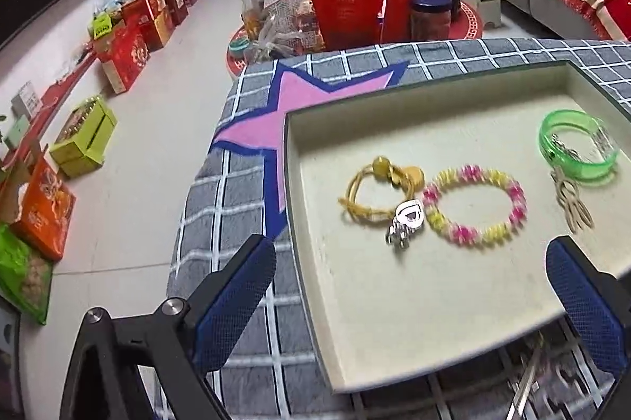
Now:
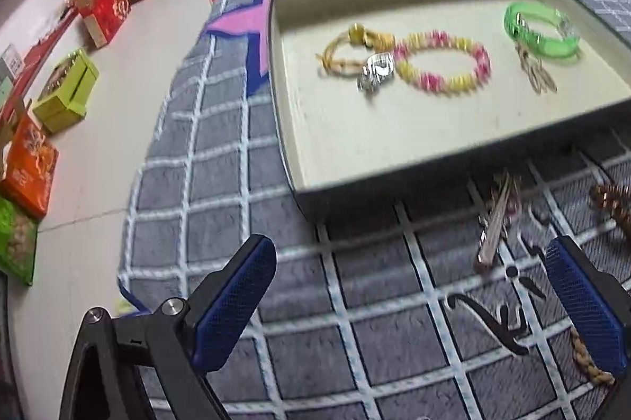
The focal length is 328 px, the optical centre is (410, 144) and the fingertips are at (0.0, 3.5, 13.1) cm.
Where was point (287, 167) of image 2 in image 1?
[318, 347]
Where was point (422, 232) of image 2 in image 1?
[453, 401]
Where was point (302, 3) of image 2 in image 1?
[321, 122]
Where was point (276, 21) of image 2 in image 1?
[293, 144]
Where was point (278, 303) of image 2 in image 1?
out of view
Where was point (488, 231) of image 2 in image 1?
[516, 400]
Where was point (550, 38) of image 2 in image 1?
[588, 160]
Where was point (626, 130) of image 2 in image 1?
out of view
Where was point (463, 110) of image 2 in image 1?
[497, 267]
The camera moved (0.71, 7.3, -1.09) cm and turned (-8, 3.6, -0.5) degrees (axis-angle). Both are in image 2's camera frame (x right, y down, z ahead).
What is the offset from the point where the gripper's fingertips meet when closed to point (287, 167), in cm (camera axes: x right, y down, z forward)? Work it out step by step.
Match in image 1: (318, 347)
Lens distortion: too large to triangulate
Depth ≈ 14.3 cm
Right of the camera ≈ -5.7 cm
Down from the camera ≈ 1.1 cm
From the fingertips = (right, down, depth) - fingertips = (-5.7, 1.1, 14.3) - (0.0, 3.5, 13.1) = (-5.7, -2.4, 1.2) cm
Between the fingers? no
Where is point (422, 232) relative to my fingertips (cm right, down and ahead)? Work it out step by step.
Match in image 1: (453, 401)
Lens distortion: too large to triangulate
Depth ≈ 16.6 cm
Right of the camera = (x - centre x) * depth / focal length = (422 - 410) * 16.6 / 328 = 0.6 cm
Down from the camera = (y - centre y) * depth / focal length = (232 - 144) * 16.6 / 328 = 4.5 cm
From the fingertips = (right, down, depth) - fingertips = (0.6, 4.5, 16.6) - (0.0, 3.5, 13.1) = (0.6, 1.0, 3.5) cm
Between the fingers? no
